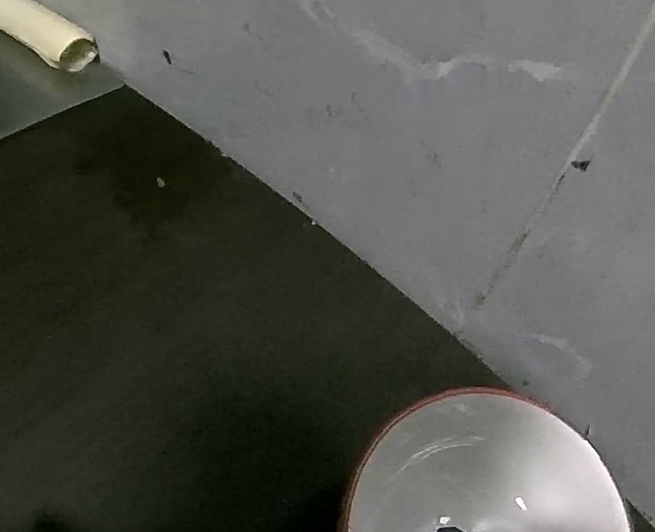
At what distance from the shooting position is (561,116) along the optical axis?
16.5 centimetres

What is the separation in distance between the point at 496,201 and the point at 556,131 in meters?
0.033

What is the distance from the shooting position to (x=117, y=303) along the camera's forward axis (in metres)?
0.212

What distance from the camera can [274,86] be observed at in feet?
0.753

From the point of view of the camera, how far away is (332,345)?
0.220 meters

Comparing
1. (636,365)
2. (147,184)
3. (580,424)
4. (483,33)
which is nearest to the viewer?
(483,33)

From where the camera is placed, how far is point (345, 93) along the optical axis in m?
0.211

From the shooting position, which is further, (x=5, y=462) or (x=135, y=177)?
(x=135, y=177)

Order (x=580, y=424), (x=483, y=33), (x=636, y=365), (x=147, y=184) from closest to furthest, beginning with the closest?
1. (x=483, y=33)
2. (x=636, y=365)
3. (x=580, y=424)
4. (x=147, y=184)

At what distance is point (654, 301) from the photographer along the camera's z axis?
0.174m

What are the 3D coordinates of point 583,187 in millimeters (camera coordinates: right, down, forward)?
(71, -23, 172)

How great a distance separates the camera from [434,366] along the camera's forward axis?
0.735ft

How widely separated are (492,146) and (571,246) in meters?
0.037

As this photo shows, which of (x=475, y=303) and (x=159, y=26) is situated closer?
(x=475, y=303)

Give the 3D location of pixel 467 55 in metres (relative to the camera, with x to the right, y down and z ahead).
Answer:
(0.040, -0.059, 0.174)

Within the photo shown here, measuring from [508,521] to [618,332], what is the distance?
66 millimetres

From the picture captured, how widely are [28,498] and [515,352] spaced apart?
0.166 m

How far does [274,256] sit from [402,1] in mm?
103

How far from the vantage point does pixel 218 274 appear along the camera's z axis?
228 mm

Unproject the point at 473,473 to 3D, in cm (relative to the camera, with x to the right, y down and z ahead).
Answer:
(4.3, 5.7, 17.7)

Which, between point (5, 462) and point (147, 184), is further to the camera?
point (147, 184)

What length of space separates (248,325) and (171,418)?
4.2cm

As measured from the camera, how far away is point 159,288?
0.219m
